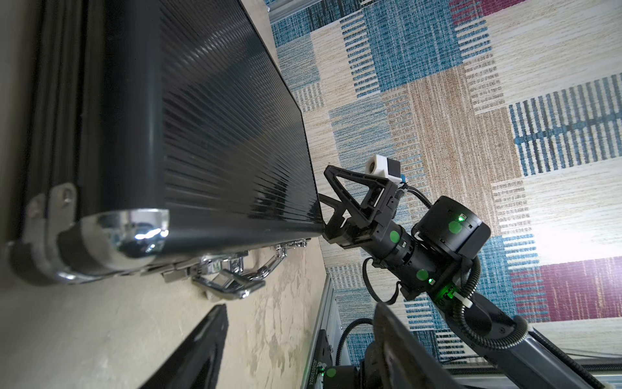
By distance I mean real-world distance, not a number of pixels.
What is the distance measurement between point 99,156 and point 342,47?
2.149ft

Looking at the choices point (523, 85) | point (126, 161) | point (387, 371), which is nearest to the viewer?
point (126, 161)

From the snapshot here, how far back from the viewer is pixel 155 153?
0.075 meters

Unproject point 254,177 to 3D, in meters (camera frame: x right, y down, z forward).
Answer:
(-0.032, -0.007, 0.147)

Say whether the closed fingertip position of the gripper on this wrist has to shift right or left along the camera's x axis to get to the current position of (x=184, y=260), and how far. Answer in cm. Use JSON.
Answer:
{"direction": "left", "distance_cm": 4.8}

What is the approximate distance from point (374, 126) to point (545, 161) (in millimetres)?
383

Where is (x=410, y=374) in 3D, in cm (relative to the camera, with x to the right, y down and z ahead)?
(3.5, 5.5, 6.9)

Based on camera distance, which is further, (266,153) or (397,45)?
(397,45)

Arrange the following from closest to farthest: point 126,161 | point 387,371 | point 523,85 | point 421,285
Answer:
1. point 126,161
2. point 387,371
3. point 421,285
4. point 523,85

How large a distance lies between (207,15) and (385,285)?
655 mm

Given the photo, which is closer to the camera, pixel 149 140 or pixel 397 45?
pixel 149 140

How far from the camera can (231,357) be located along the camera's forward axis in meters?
0.178

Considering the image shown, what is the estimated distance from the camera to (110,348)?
102 mm

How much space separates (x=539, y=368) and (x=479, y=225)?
15.8 centimetres

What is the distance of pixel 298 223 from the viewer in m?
0.210

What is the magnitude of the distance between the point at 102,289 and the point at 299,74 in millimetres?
640

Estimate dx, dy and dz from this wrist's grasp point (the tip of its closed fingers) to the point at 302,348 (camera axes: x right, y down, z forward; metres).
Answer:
(0.002, 0.173, 0.229)

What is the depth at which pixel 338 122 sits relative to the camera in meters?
0.607

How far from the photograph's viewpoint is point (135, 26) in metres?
0.081

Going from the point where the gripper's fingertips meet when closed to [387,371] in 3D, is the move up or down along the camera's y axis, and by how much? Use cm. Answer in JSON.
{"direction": "down", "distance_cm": 2.0}

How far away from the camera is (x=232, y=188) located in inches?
4.67

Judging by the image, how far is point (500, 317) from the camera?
26.5 cm

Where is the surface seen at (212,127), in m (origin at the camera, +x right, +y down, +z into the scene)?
(-0.046, -0.030, 0.113)

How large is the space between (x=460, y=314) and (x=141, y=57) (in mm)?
368

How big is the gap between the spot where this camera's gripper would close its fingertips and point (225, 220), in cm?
5.2

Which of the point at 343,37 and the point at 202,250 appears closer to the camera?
the point at 202,250

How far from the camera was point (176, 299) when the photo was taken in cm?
14.0
